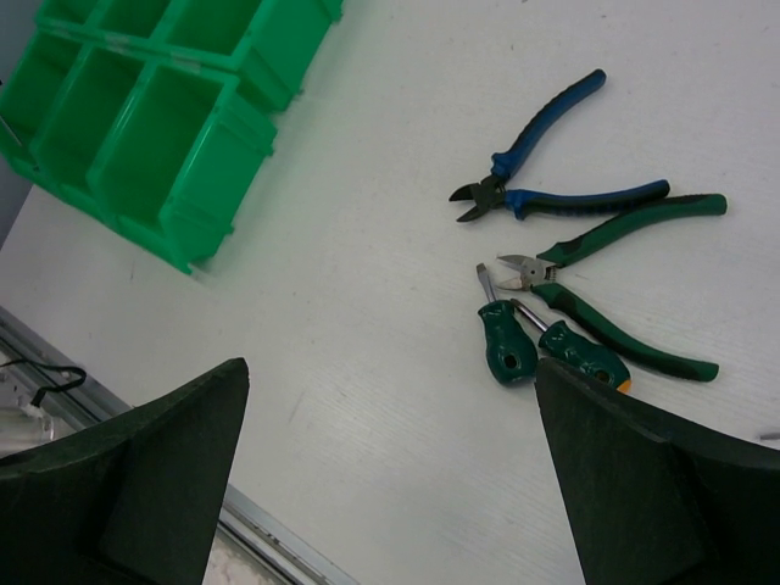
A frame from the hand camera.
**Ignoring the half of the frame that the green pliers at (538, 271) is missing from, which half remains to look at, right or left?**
right

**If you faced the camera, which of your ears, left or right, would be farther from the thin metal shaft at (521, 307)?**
right

